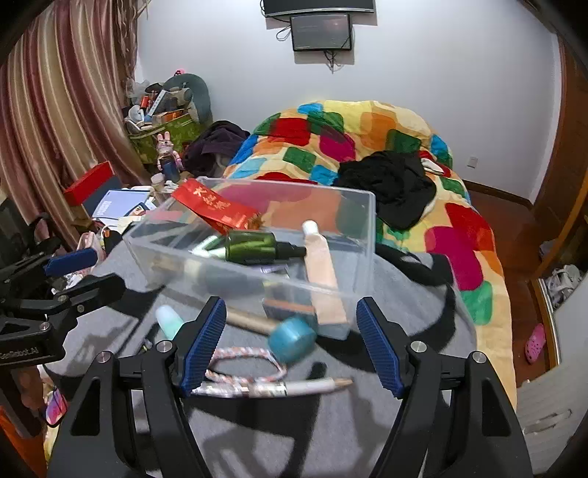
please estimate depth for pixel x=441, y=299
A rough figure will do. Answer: ~0.20 m
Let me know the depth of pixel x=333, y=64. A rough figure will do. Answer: ~1.18 m
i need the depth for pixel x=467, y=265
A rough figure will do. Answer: ~0.38 m
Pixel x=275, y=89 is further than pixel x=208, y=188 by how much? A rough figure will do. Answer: ~1.08 m
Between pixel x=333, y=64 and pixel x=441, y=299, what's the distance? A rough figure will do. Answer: ~1.63 m
